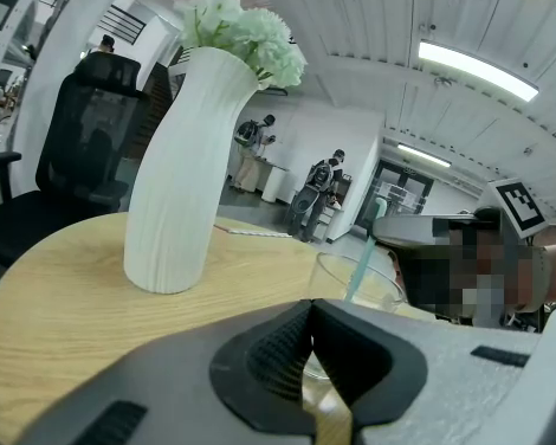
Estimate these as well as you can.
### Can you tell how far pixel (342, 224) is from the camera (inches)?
141.0

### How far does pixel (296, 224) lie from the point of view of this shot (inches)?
118.8

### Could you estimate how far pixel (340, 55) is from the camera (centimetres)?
190.7

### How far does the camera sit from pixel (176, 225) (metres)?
0.158

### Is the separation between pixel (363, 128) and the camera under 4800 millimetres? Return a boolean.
True

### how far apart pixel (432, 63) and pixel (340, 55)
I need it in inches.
52.3

